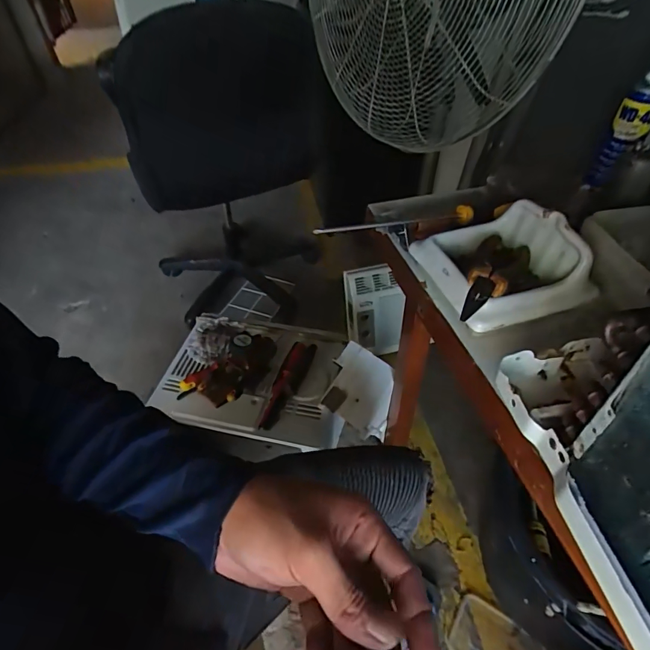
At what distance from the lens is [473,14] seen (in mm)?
704

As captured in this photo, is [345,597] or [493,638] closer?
[345,597]

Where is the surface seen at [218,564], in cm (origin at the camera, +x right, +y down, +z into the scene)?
(-6.7, 15.0, 26.2)

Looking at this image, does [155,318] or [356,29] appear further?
[155,318]

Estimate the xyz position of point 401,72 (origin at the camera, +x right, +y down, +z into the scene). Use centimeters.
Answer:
(15.1, -49.7, 82.3)

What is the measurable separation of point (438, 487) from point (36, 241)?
2016mm

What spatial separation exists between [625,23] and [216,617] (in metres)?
1.465

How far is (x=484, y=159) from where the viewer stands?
145.0cm

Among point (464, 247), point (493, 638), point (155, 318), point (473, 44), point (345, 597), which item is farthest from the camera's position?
point (155, 318)

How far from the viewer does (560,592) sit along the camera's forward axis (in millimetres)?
612

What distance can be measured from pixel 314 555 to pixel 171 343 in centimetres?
134.1

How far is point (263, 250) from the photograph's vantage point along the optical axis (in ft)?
5.680

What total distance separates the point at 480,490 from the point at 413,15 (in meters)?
1.007

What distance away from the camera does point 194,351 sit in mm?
1037

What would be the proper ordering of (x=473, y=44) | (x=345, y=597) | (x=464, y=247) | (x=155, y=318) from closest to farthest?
(x=345, y=597) < (x=464, y=247) < (x=473, y=44) < (x=155, y=318)

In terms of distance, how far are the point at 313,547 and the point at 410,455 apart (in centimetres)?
41.9

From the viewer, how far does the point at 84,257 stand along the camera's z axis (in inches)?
73.13

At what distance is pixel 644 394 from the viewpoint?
0.225 m

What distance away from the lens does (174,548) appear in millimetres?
439

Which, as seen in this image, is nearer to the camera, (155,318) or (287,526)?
(287,526)

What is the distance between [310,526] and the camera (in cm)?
24.3

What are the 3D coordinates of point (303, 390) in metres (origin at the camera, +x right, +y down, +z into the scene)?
(-0.051, 0.158, 1.004)

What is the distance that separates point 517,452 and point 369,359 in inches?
21.39
